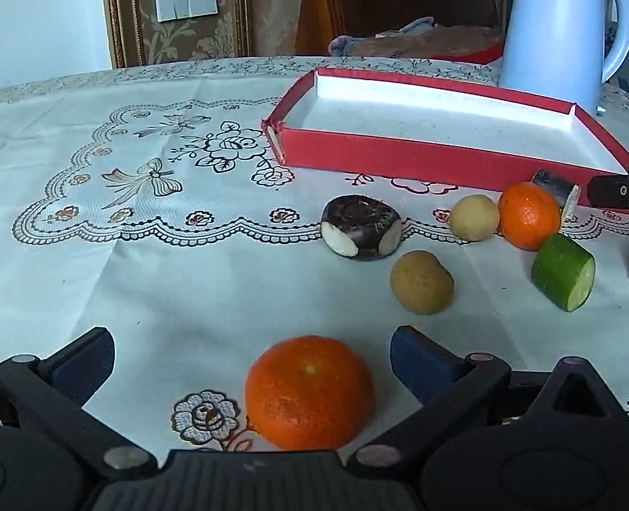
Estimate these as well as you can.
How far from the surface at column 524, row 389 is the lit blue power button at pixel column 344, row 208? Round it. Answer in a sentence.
I don't see any lit blue power button in this image.
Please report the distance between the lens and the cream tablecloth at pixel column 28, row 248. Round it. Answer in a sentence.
Relative to the camera, the cream tablecloth at pixel column 28, row 248 sits at a depth of 0.22 m.
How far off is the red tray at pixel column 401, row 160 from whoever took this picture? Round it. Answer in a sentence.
From the viewpoint of this photo, the red tray at pixel column 401, row 160 is 0.30 m away.
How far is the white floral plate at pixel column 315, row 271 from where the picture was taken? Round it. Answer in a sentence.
The camera can't see the white floral plate from here.
